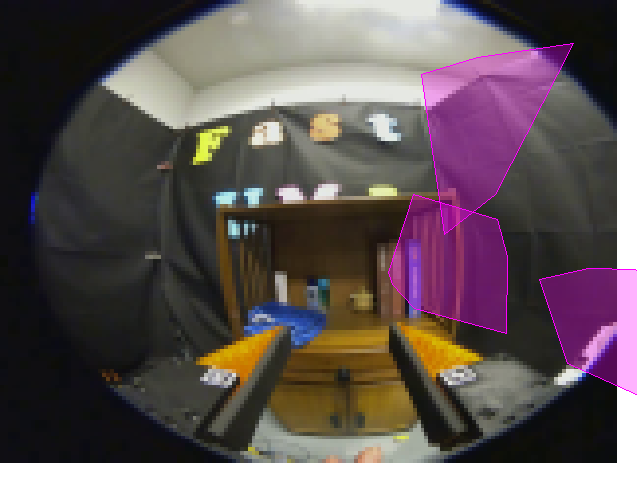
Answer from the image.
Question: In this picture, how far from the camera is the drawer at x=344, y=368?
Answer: around 0.387 m

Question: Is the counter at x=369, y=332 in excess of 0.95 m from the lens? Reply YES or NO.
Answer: NO

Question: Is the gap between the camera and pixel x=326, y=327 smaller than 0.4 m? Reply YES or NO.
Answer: NO

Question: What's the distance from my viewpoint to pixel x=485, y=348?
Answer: around 0.626 m

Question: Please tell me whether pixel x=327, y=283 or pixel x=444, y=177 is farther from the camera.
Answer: pixel x=444, y=177

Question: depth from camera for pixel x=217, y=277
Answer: around 1.149 m

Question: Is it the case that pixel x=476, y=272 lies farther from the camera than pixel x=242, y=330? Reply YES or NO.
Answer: YES

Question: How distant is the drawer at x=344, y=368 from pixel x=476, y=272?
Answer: around 0.891 m

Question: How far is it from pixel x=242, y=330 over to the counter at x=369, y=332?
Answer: around 0.336 m

